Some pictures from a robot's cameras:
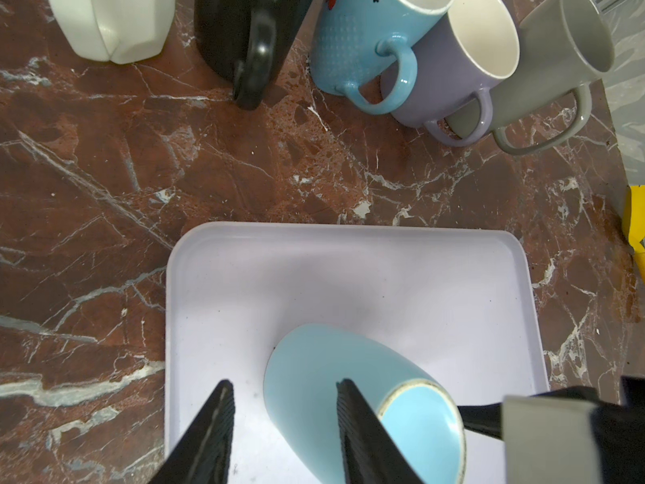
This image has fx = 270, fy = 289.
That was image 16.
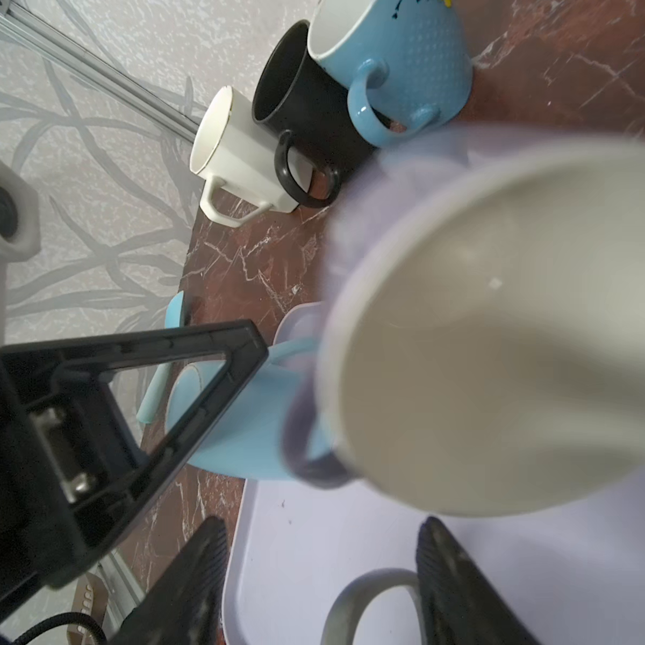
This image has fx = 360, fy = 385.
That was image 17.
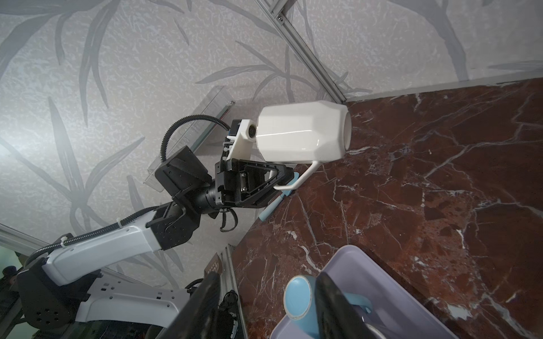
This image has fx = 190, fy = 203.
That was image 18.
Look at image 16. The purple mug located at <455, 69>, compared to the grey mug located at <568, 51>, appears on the left side in the image.
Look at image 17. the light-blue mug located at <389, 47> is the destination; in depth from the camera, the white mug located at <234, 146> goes closer
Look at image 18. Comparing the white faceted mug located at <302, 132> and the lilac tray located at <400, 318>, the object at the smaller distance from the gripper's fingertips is the white faceted mug.
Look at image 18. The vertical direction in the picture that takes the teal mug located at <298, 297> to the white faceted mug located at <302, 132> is up.
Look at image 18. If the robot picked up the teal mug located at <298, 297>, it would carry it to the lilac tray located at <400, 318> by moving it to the right in the frame.
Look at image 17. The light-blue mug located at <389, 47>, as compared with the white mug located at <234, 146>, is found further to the right in the image.
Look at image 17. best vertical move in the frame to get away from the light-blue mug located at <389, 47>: down
